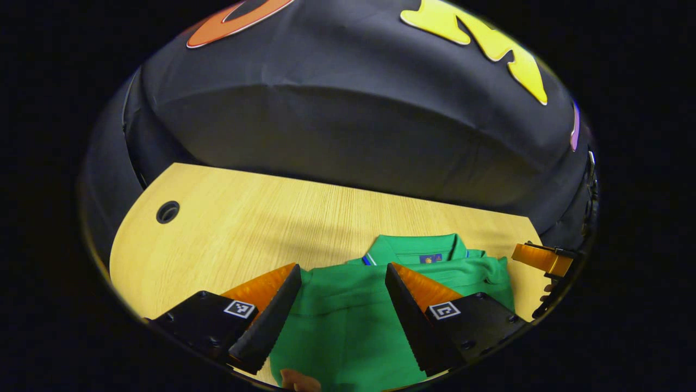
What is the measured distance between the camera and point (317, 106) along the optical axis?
0.634 feet

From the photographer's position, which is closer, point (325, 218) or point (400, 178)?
point (325, 218)

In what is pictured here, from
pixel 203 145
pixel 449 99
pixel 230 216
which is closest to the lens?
pixel 449 99

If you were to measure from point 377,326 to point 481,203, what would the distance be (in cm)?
34.5

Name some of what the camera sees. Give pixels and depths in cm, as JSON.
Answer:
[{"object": "wooden table", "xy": [244, 229], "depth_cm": 19.5}, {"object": "green polo shirt", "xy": [348, 326], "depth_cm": 12.8}, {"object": "black booth wall", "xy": [353, 126], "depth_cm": 21.2}]

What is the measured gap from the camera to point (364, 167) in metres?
0.265

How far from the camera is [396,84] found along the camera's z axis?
162 millimetres

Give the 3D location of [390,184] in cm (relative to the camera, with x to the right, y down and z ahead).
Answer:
(7.4, -2.7, 28.8)

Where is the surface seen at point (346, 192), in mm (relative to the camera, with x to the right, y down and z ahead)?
(-1, -12, 284)

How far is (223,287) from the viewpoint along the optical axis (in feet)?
0.422

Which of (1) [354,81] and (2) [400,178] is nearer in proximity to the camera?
(1) [354,81]

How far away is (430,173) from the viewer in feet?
0.862

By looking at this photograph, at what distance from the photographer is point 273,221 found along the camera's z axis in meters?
0.215

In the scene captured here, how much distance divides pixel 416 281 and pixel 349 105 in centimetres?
22.4

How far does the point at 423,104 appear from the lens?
0.177 metres

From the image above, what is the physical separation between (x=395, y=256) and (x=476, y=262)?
14.5 cm

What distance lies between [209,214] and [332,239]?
0.186 meters

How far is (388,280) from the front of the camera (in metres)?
0.135
